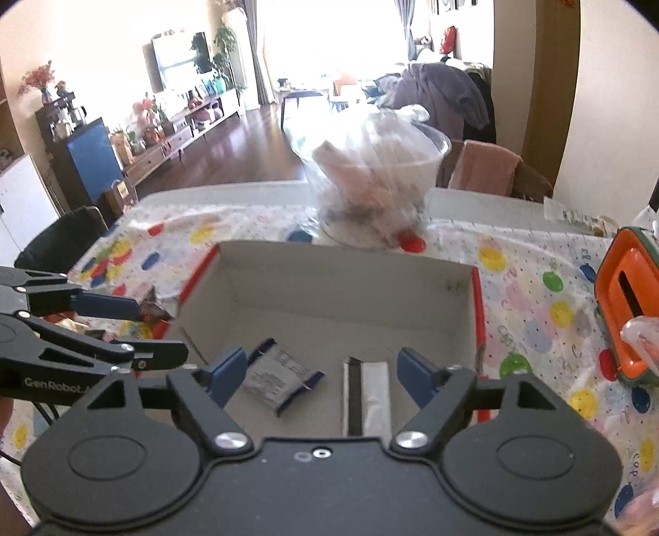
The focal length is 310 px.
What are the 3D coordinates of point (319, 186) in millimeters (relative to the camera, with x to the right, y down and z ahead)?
(-7, -151, 476)

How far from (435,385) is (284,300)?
0.969ft

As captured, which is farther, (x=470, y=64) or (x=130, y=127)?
(x=130, y=127)

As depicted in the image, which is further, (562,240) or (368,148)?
(562,240)

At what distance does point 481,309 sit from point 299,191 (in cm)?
47.1

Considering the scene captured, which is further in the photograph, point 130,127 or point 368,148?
point 130,127

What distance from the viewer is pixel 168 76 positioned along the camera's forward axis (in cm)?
274.7

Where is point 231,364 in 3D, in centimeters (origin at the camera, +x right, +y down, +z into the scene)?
(-3.6, 3.3, 11.4)

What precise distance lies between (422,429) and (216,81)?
186.93 inches

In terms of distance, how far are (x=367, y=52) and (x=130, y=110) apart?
3.244 m

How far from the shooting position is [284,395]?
0.294m

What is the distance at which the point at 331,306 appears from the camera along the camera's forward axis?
1.189 ft

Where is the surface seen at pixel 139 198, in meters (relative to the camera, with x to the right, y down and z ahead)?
(-1.677, -0.749, 2.361)

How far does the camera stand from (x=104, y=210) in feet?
6.483

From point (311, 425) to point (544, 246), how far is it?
47.1cm

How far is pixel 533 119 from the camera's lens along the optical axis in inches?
59.27

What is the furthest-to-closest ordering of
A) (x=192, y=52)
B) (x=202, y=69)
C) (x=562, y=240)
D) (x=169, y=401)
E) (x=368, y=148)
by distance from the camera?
(x=202, y=69)
(x=192, y=52)
(x=562, y=240)
(x=368, y=148)
(x=169, y=401)

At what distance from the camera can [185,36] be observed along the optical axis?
8.928 ft

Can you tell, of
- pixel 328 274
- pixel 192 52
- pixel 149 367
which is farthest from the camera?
pixel 192 52

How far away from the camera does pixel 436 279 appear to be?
29.4cm

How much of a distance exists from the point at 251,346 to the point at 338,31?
185.44 inches

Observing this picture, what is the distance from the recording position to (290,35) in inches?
136.35

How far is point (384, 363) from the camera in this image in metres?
0.305
